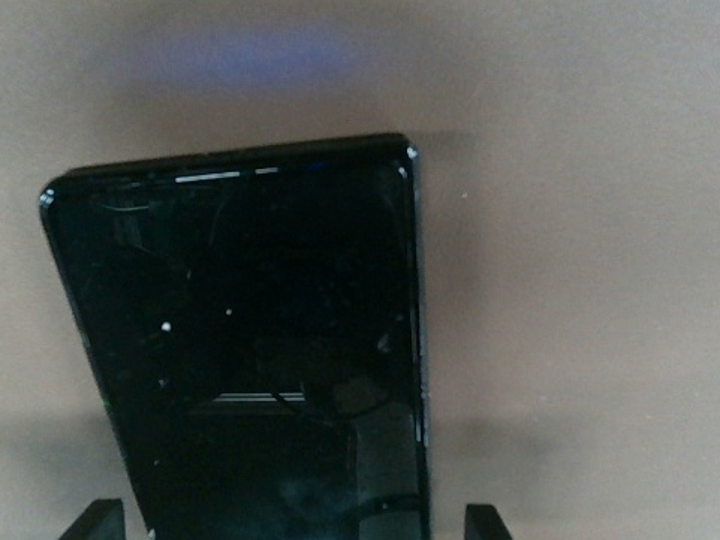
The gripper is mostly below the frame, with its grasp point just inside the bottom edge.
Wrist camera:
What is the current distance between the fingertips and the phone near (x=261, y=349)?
approx. 67 millimeters
